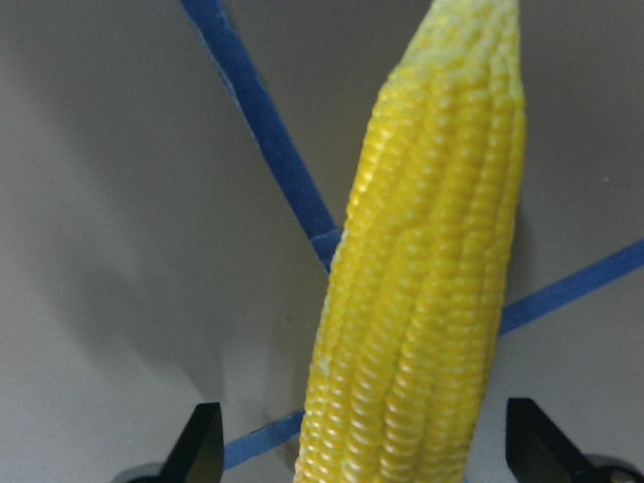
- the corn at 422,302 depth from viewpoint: 11.6 centimetres
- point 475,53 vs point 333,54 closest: Point 475,53
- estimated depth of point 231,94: 13.6 centimetres
